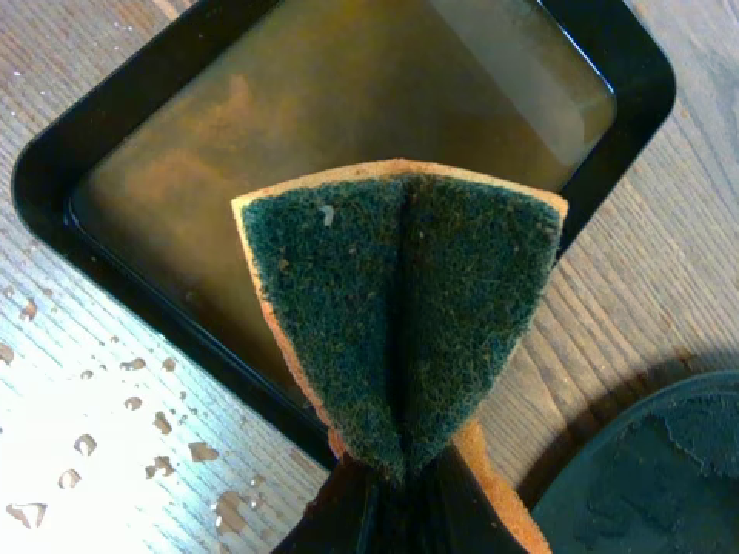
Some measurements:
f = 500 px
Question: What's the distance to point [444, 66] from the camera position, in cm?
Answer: Point [444, 66] sits about 26 cm away.

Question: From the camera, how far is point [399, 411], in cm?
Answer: That's 8 cm.

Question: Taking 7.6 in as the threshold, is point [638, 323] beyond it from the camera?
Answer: yes

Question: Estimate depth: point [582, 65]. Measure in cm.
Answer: The camera is 28 cm from point [582, 65].

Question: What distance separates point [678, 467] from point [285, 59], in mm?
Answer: About 328 mm.

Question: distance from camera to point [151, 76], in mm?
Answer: 206 mm or so.

